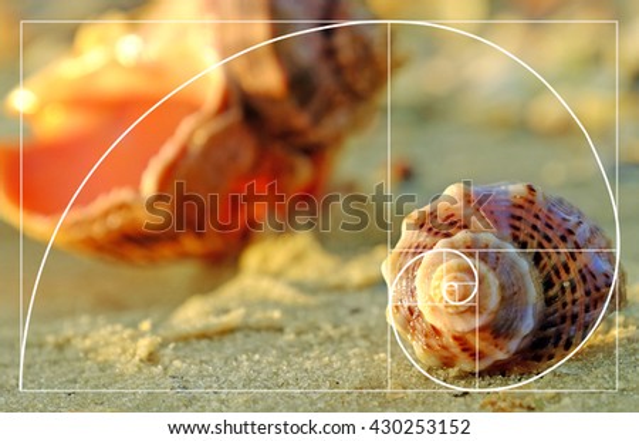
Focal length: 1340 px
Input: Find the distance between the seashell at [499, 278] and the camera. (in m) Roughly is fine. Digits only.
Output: 0.26
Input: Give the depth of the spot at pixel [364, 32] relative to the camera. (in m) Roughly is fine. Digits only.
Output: 0.37
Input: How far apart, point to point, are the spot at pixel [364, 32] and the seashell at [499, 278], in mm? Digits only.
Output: 124
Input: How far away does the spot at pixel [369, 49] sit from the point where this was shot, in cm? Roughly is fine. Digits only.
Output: 37
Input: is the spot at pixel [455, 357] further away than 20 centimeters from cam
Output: Yep
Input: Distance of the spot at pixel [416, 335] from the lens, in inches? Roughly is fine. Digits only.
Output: 11
